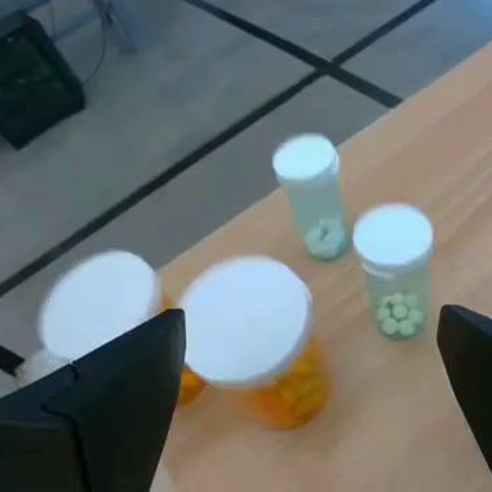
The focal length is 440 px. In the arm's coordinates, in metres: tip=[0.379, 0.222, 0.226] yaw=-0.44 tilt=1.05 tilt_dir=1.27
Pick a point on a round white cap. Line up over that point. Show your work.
Round white cap: at (246, 301)
Spot straight below the gripper: (345, 430)
Offset right in the picture ≈ -0.023 m
Offset up in the picture ≈ 0.023 m
Picture right, in the arm's axes = (cos(yaw), sin(yaw)) = (cos(-0.44), sin(-0.44)) = (0.905, -0.426)
Picture up, in the arm's axes = (-sin(yaw), cos(yaw)) = (0.426, 0.905)
Move = offset right × picture right + offset up × picture up = -0.023 × (0.905, -0.426) + 0.023 × (0.426, 0.905) = (-0.011, 0.031) m
Goal = tip + move = (0.379, 0.222) + (-0.011, 0.031) = (0.368, 0.253) m
Length of the move = √((-0.011)² + 0.031²) = 0.033 m
Lined up before the move (within 0.02 m)? 0.033 ≥ 0.02, so no
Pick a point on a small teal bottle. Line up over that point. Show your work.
Small teal bottle: at (304, 157)
Spot straight below the gripper: (345, 430)
Offset right in the picture ≈ -0.001 m
Offset up in the picture ≈ 0.092 m
Picture right, in the arm's axes = (cos(yaw), sin(yaw)) = (cos(-0.44), sin(-0.44)) = (0.905, -0.426)
Picture up, in the arm's axes = (-sin(yaw), cos(yaw)) = (0.426, 0.905)
Move = offset right × picture right + offset up × picture up = -0.001 × (0.905, -0.426) + 0.092 × (0.426, 0.905) = (0.038, 0.084) m
Goal = tip + move = (0.379, 0.222) + (0.038, 0.084) = (0.417, 0.306) m
Length of the move = √(0.038² + 0.084²) = 0.092 m
Lined up before the move (within 0.02 m)? 0.092 ≥ 0.02, so no
